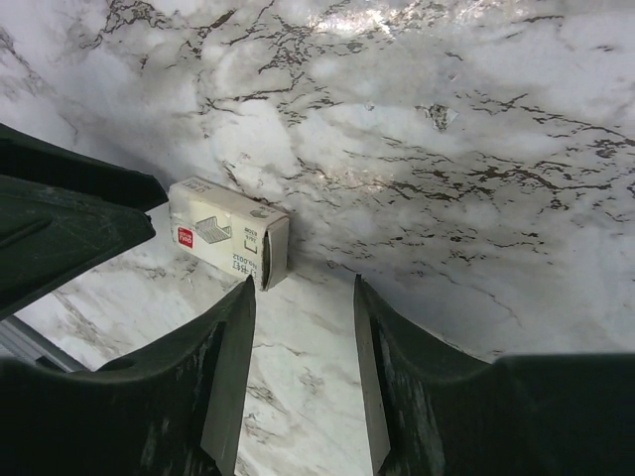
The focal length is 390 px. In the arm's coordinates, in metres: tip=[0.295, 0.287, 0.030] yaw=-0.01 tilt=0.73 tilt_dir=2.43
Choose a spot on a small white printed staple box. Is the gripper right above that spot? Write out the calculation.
Small white printed staple box: pixel (236, 233)
Where the gripper would land: (325, 275)
Gap right in the picture ~ -0.030 m
Gap up in the picture ~ 0.019 m
Picture right, in the arm's axes = (cos(yaw), sin(yaw)) = (cos(-0.01), sin(-0.01)) = (1.000, -0.010)
Picture up, in the arm's axes = (-sin(yaw), cos(yaw)) = (0.010, 1.000)
Move = gap right * picture right + gap up * picture up = -0.030 * (1.000, -0.010) + 0.019 * (0.010, 1.000) = (-0.030, 0.019) m
New position = tip + move = (0.295, 0.287) + (-0.030, 0.019) = (0.265, 0.306) m
Distance to move = sqrt((-0.030)**2 + 0.019**2) = 0.036 m
Lined up (within 0.02 m)? 0.036 >= 0.02, so no
